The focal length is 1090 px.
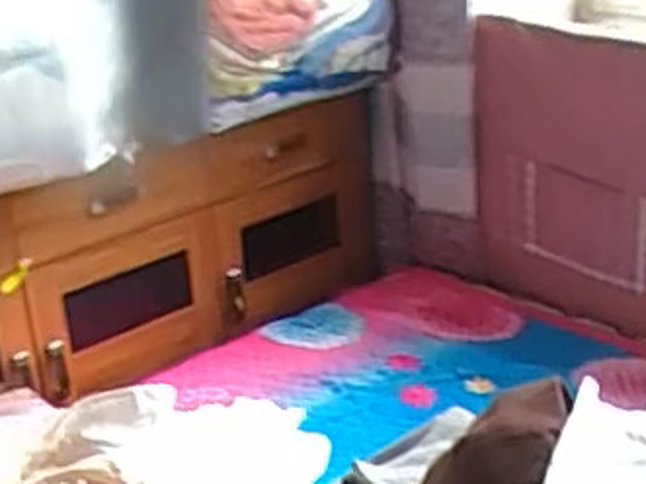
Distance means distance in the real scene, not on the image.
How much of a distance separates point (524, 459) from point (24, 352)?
3.090 ft

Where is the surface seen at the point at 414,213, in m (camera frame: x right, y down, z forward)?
(0.196, -0.057, 2.330)

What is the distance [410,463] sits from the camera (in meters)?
1.50

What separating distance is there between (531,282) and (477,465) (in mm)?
1019

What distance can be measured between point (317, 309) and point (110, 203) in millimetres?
453

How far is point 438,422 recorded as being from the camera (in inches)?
61.17

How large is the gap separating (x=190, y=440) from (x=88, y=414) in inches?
4.95

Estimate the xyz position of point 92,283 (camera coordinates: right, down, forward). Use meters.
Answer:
(-0.387, 0.074, 1.861)

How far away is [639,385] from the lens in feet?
6.11

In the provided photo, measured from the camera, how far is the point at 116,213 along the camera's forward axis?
192.3cm

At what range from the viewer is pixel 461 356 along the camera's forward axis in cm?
198.5

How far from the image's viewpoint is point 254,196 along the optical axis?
7.001 feet

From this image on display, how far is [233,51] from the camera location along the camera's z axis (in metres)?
1.92

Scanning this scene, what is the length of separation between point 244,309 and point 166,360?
0.20m

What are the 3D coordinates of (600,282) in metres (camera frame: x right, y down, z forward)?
(0.543, 0.080, 2.126)

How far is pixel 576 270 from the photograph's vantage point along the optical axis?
212.0cm

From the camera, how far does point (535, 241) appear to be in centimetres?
213.4
